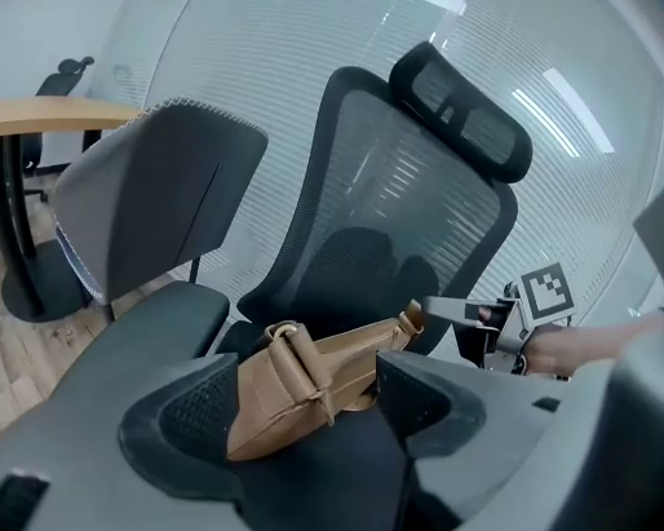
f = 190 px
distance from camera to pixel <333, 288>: 14.4 in
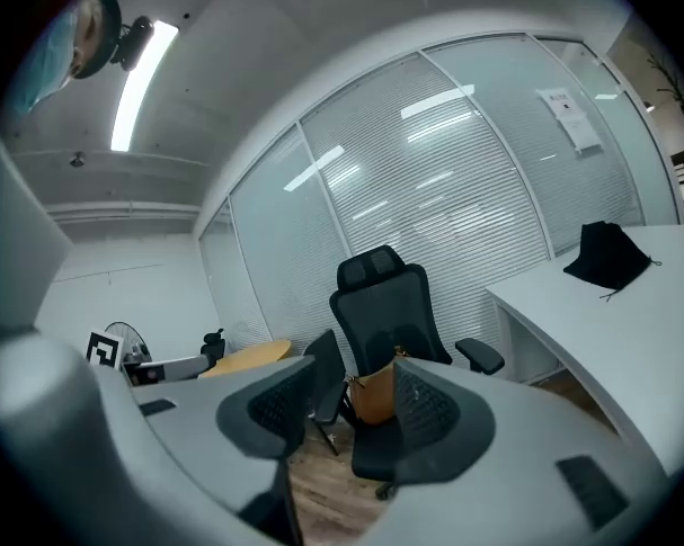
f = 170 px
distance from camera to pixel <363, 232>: 39.8 in
